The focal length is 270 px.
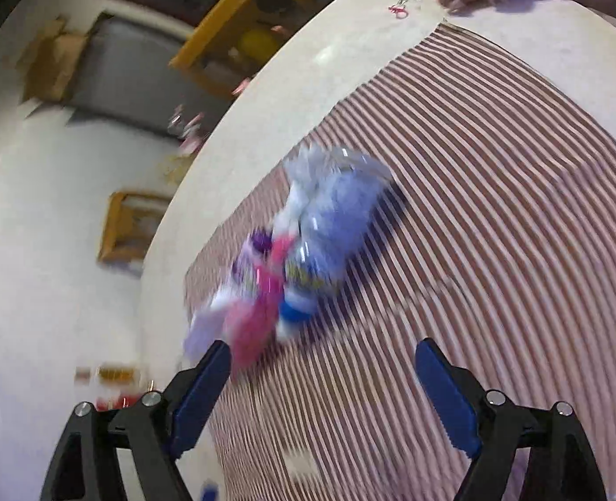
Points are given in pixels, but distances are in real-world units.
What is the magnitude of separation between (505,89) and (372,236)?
189mm

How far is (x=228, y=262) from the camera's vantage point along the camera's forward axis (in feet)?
1.29

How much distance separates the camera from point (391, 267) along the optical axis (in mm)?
211

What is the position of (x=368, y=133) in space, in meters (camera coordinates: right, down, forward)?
(0.060, -0.121, 0.256)

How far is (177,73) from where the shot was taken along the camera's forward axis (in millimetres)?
1245

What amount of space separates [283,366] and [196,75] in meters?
0.81

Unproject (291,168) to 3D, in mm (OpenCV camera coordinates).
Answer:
(-16, -76, 243)

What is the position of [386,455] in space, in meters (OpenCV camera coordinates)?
(0.063, 0.170, 0.171)

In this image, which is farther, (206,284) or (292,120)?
(206,284)

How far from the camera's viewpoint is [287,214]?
27.4 cm

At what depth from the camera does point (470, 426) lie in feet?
0.19

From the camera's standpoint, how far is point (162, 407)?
64 millimetres

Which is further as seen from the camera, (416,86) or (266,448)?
(266,448)

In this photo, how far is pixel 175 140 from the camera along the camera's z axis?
1.69 meters

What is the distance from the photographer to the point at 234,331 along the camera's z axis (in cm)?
26.2

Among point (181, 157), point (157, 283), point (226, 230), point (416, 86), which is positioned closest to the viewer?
point (416, 86)

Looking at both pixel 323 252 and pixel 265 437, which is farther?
pixel 265 437

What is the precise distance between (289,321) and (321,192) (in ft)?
0.37

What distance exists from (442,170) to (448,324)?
12.2cm

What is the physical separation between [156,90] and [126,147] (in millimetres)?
389

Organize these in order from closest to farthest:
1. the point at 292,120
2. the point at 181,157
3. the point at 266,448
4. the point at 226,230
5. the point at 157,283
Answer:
the point at 266,448, the point at 292,120, the point at 226,230, the point at 157,283, the point at 181,157

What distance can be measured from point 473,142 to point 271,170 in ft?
0.85

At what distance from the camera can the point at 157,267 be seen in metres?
0.69
